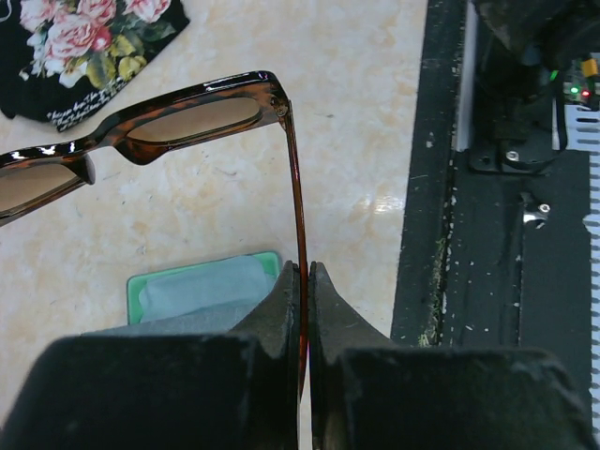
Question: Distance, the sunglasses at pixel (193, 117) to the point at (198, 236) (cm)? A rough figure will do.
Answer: Approximately 27 cm

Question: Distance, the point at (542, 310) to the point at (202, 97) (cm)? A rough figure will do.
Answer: Approximately 32 cm

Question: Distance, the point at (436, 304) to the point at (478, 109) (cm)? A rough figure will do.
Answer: Approximately 19 cm

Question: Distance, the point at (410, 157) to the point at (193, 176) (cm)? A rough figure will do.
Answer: Approximately 23 cm

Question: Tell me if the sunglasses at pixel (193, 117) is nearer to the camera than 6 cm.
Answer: Nope

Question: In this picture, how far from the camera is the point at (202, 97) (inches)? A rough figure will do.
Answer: Approximately 4 in

